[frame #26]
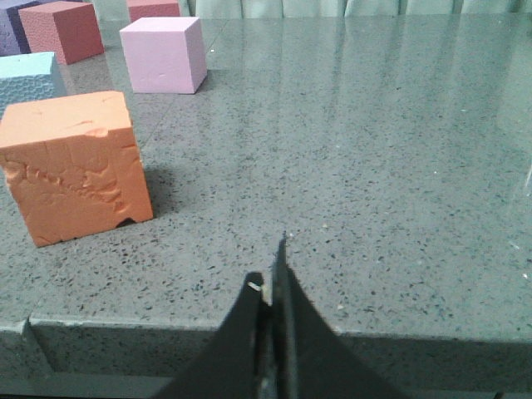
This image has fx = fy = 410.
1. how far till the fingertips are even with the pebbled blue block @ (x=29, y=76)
about 19.4 cm
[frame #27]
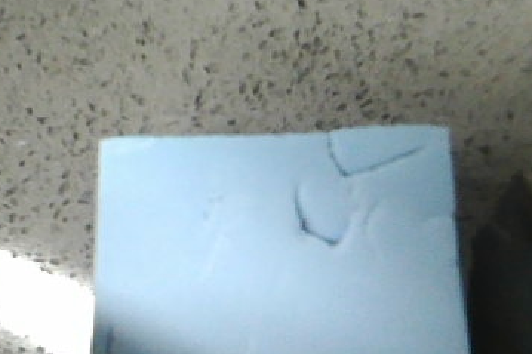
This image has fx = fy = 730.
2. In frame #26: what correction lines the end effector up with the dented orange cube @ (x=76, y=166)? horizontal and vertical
9.8 cm left, 0.9 cm up
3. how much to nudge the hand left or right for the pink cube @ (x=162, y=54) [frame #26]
10.1 cm left
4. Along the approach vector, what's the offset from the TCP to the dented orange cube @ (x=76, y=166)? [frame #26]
about 9.9 cm
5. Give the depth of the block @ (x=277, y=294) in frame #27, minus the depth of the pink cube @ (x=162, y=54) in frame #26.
-27.6 cm
